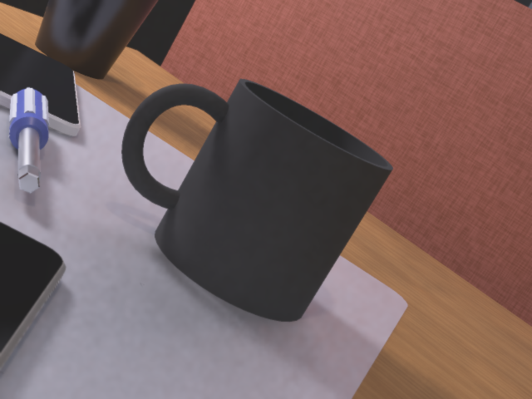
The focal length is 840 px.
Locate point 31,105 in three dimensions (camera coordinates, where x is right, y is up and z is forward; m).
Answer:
(-0.118, 0.047, 0.418)

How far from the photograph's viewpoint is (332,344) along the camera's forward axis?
39.7 cm

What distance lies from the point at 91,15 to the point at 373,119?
0.320 meters

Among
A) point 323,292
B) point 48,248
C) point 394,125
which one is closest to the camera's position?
point 48,248

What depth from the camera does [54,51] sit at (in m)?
0.638

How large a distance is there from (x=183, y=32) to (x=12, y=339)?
0.754 meters

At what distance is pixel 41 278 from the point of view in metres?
0.280

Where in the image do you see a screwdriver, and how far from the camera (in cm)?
[28,135], 39.2 cm

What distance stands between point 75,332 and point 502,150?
57.1 cm

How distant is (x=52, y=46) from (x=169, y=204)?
0.975ft

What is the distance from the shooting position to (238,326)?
1.168 ft

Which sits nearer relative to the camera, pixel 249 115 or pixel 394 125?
pixel 249 115

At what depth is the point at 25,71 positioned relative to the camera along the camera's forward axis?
523 millimetres

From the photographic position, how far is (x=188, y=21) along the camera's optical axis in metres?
0.952

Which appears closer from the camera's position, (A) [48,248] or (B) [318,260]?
(A) [48,248]

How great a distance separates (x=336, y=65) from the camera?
2.807 ft

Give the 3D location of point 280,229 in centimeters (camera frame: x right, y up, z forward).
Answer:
(0.6, -1.3, 36.6)

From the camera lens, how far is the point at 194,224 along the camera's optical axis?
37.7 cm
